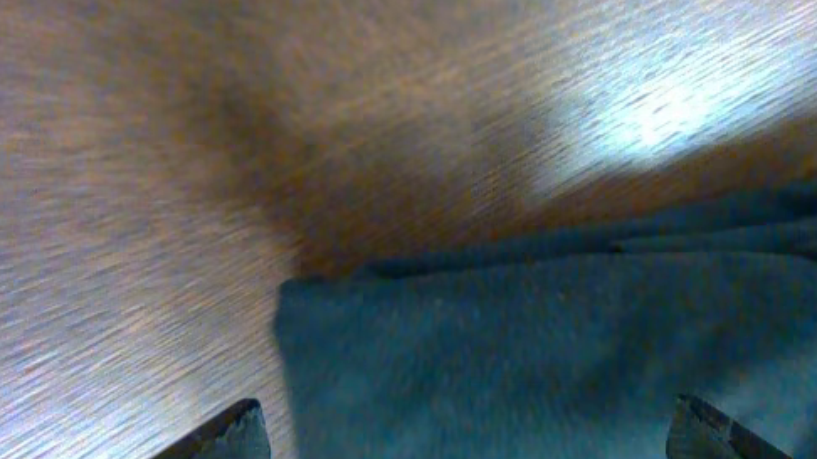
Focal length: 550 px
How far do I shift left or right to line up with the garment at (797, 301), in centimeters? No need to be exact.
Right 9 cm.

Along the gripper's forward direction, how far do the fingertips have left to the garment at (797, 301), in centimeters? No need to be exact.
6 cm.

